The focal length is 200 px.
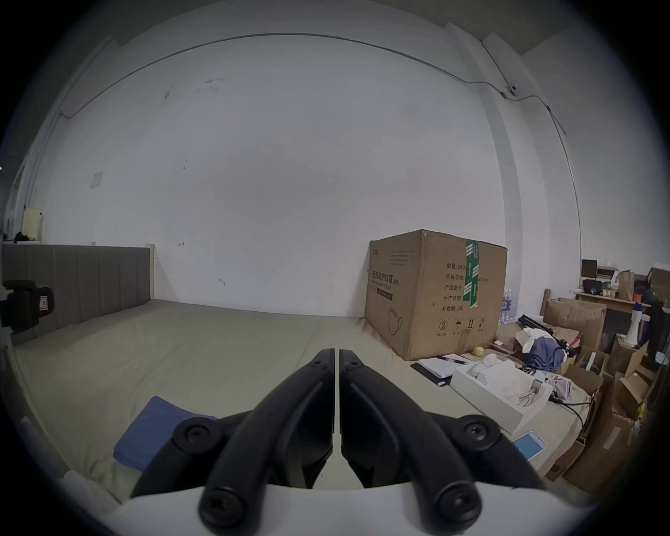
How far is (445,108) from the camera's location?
1.324 meters

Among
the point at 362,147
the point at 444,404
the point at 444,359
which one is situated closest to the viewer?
the point at 444,404

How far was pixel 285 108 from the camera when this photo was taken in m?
1.117

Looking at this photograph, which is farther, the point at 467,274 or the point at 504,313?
the point at 504,313

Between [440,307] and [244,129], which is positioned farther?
[244,129]

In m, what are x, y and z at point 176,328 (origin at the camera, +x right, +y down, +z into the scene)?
(-0.699, 0.266, 0.670)

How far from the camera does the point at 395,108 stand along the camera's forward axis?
1.243 m

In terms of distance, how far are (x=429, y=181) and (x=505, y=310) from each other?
4.076 feet

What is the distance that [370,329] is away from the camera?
1.026 m

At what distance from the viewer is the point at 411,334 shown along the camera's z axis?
2.214 ft

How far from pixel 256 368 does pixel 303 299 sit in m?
0.696

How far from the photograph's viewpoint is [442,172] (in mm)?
1338

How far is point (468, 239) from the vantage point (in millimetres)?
688

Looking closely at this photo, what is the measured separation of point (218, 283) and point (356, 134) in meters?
1.387

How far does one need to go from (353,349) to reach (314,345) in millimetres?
158

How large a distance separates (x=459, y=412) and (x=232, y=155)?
167.7 centimetres

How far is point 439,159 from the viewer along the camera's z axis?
4.358ft

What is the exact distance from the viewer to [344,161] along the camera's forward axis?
1.211 meters

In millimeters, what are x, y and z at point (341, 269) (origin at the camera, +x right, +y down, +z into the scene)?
(45, 5, 1248)

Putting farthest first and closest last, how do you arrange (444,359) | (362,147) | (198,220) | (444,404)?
1. (362,147)
2. (198,220)
3. (444,359)
4. (444,404)

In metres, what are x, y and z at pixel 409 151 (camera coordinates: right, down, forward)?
(0.572, -0.892, 1.280)

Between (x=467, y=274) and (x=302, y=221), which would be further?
(x=302, y=221)

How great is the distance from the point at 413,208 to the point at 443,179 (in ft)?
1.407
